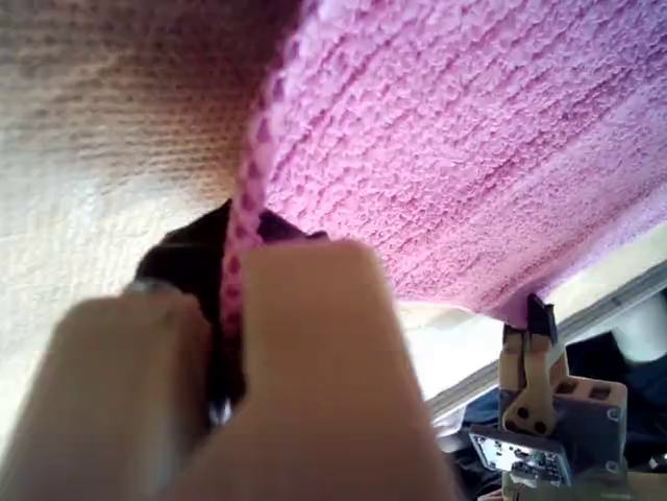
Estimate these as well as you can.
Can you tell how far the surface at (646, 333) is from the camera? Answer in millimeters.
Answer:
Around 895 millimeters.
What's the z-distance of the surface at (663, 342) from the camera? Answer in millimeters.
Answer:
Approximately 898 millimeters.
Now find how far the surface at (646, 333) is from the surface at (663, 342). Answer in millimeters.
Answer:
Roughly 34 millimeters.
